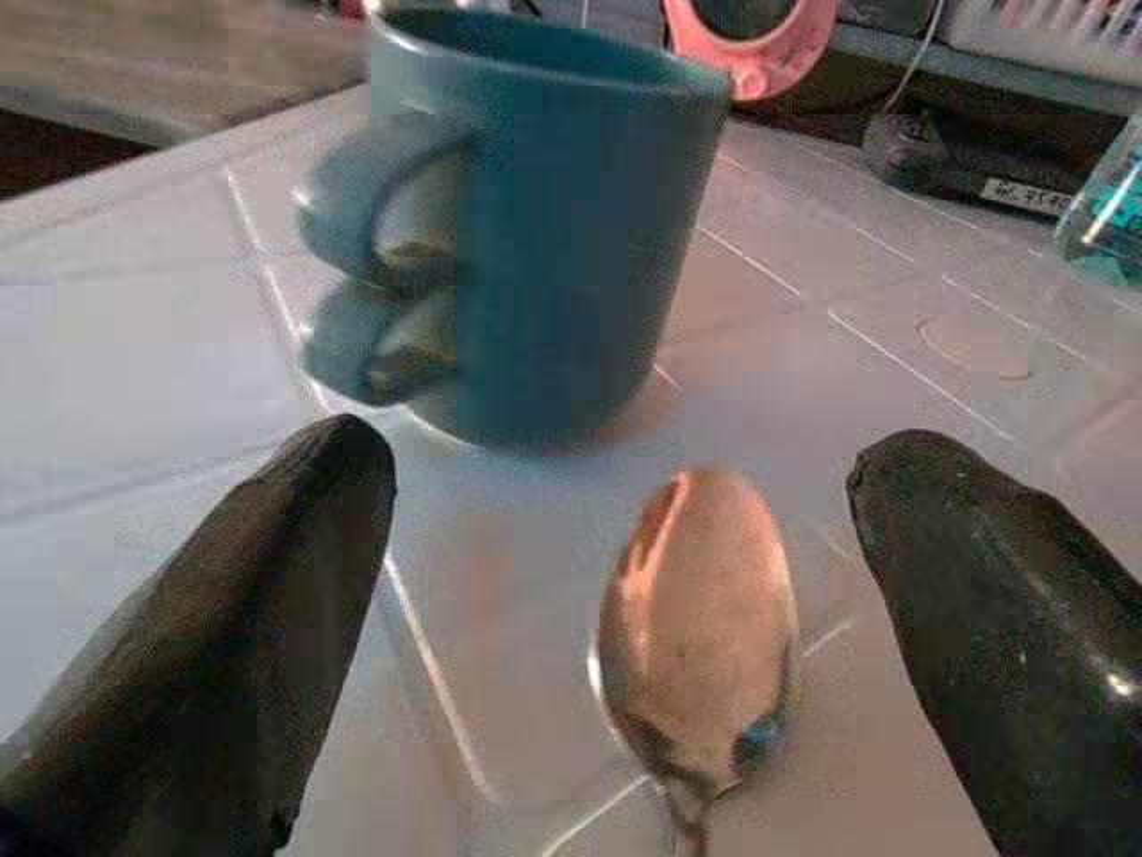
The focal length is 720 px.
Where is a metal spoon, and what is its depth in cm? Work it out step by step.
Position in the image: (700, 624)
Endpoints: (669, 808), (726, 466)
Size in the image = √((726 - 669)² + (808 - 466)²) = 347 px
Physical size ≈ 6.8 cm
Distance from the camera = focal length × physical size / size in the image = 720 × 6.8 / 347 = 14.1 cm
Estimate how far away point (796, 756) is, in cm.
12.6
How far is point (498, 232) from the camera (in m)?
0.144
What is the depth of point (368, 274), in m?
0.131
